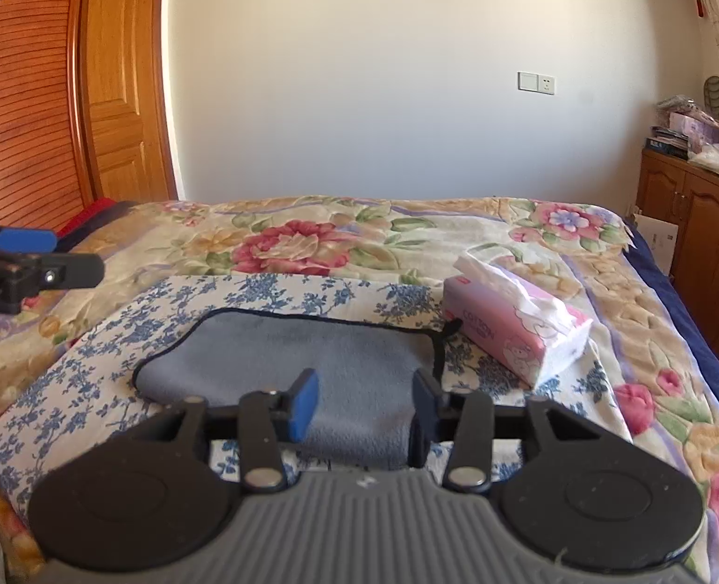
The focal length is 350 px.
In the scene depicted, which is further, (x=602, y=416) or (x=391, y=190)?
(x=391, y=190)

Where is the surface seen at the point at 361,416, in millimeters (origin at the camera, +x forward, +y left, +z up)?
(271, -2, -102)

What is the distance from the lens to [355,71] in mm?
1355

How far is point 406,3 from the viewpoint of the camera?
112.8 cm

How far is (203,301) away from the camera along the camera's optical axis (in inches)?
19.20

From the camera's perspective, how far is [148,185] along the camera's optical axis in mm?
1615

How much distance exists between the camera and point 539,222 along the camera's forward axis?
2.387ft

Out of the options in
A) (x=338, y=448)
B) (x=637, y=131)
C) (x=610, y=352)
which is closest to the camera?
(x=338, y=448)

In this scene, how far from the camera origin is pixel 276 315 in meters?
0.44

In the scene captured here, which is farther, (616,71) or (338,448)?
(616,71)

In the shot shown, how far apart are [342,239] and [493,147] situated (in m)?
1.07

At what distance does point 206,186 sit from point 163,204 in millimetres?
978

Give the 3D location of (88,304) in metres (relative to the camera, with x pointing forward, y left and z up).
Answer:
(0.523, 0.530, -0.023)

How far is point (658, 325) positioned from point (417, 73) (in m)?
1.39

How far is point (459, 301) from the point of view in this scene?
37.8 cm

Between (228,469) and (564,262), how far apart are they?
63.7 centimetres

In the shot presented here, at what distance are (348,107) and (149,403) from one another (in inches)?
59.95

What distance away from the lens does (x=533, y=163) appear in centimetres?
136.7

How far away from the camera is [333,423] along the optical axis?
26.0 centimetres

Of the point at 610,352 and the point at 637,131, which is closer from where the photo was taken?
the point at 610,352

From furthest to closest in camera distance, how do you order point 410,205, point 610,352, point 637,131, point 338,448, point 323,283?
1. point 637,131
2. point 410,205
3. point 323,283
4. point 610,352
5. point 338,448

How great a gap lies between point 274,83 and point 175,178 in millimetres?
842

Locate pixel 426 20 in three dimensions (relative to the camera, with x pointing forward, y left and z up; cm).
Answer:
(115.7, -28.5, 120.0)
